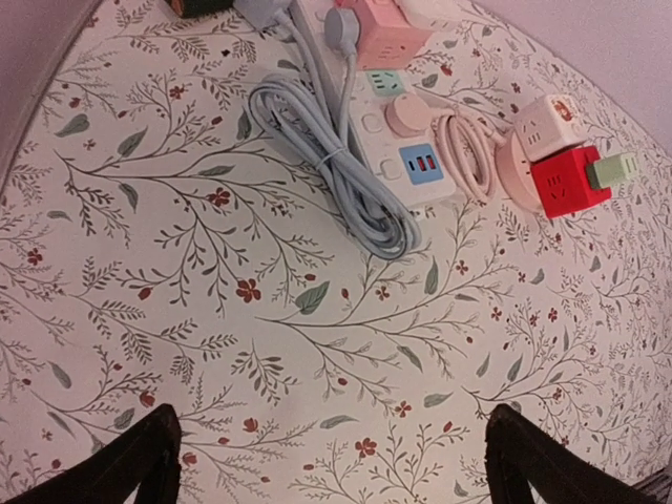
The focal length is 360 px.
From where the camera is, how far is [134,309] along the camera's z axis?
236mm

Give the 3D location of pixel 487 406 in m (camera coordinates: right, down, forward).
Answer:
(0.153, 0.158, 0.308)

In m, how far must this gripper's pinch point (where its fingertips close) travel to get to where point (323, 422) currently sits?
0.191

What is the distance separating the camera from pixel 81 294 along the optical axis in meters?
0.224

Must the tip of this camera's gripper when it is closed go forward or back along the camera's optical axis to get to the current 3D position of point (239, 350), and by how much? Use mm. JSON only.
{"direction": "forward", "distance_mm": 161}

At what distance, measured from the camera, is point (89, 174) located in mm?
239

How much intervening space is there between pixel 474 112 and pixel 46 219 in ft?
1.420

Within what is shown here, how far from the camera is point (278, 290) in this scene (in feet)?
0.888

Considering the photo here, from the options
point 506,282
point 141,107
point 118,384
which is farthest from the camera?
point 506,282

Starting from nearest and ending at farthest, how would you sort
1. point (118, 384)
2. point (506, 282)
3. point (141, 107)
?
point (118, 384) < point (141, 107) < point (506, 282)

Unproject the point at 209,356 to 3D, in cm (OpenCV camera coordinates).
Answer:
(-9.1, 8.1, 24.6)

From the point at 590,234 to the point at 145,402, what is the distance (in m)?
0.535

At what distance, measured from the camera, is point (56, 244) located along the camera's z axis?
0.223 meters

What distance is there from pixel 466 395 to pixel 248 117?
0.321m

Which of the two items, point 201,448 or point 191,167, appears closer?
point 201,448

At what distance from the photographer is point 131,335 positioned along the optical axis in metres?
0.232

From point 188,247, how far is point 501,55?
456 millimetres

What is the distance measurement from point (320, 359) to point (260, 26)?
30.8 cm

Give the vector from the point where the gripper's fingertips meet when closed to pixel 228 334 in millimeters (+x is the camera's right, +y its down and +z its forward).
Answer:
(-78, 12, 161)

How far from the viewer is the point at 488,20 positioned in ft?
1.368

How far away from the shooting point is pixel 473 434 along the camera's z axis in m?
0.298

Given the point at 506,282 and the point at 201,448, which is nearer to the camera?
the point at 201,448

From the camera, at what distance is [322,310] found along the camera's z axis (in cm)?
27.8

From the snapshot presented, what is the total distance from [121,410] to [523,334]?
1.247ft

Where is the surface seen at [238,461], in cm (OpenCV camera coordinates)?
(-7.3, 16.6, 23.7)

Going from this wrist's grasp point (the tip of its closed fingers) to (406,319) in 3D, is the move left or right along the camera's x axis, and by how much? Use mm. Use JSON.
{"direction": "right", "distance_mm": 63}

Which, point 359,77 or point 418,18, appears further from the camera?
point 359,77
